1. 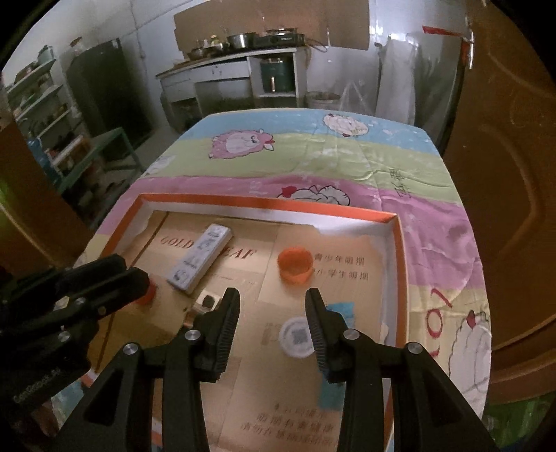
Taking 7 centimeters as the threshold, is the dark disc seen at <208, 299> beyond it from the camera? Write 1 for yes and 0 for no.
1
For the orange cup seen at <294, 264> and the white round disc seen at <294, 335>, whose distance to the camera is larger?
the orange cup
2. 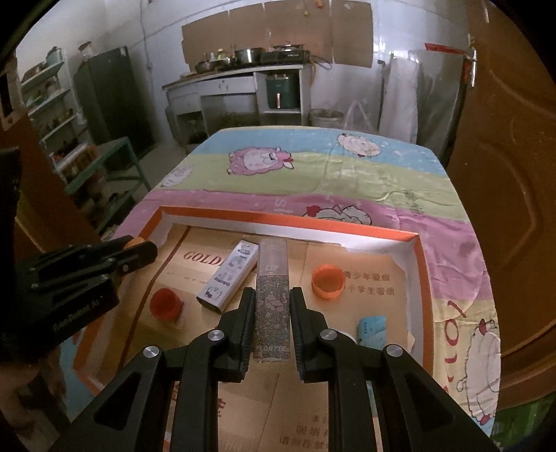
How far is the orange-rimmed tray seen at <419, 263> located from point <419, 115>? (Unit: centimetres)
around 146.3 centimeters
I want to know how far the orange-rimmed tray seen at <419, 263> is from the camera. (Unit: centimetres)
around 16.4 centimeters
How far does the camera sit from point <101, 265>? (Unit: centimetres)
around 10.4 centimeters
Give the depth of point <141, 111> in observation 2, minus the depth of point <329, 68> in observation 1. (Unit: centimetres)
62.2 centimeters
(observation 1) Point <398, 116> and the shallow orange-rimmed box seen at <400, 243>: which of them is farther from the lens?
point <398, 116>
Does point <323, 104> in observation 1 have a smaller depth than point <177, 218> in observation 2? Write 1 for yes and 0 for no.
0
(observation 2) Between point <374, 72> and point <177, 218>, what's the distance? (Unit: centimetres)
around 192.4 centimeters
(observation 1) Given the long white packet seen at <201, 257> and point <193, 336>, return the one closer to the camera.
point <193, 336>
